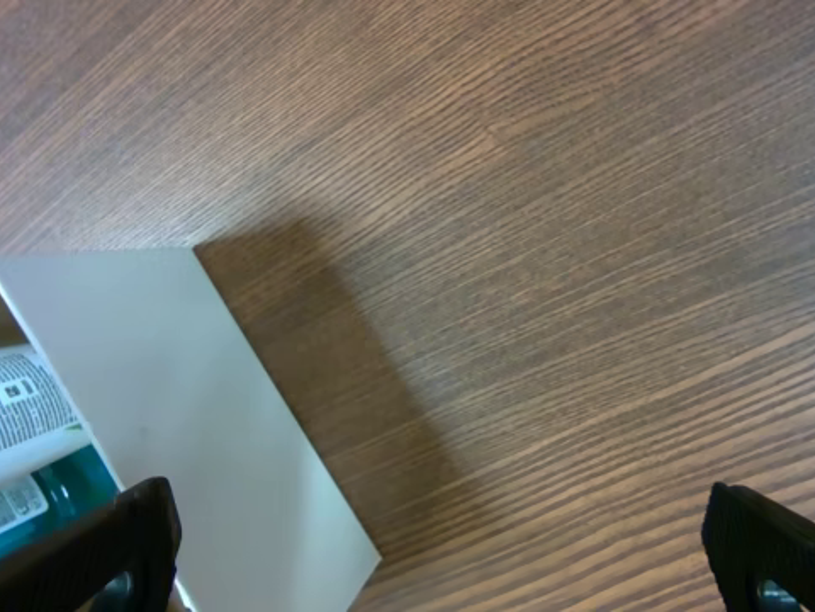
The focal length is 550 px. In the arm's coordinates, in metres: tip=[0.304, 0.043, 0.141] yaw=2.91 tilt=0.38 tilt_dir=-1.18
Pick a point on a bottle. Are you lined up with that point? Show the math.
Bottle: pixel (21, 510)
Going straight down, the gripper lands at: (536, 344)
Offset right in the picture ≈ -0.236 m
Offset up in the picture ≈ -0.083 m
Picture right, in the arm's axes = (cos(yaw), sin(yaw)) = (cos(2.91), sin(2.91)) = (-0.973, 0.230)
Picture up, in the arm's axes = (-sin(yaw), cos(yaw)) = (-0.230, -0.973)
Move = offset right · picture right + offset up · picture up = -0.236 · (-0.973, 0.230) + (-0.083) · (-0.230, -0.973) = (0.249, 0.026) m
New position = tip + move = (0.304, 0.043) + (0.249, 0.026) = (0.553, 0.069) m
Length of the move = √(0.249² + 0.026²) = 0.250 m
Lined up (within 0.02 m)? 0.250 ≥ 0.02, so no
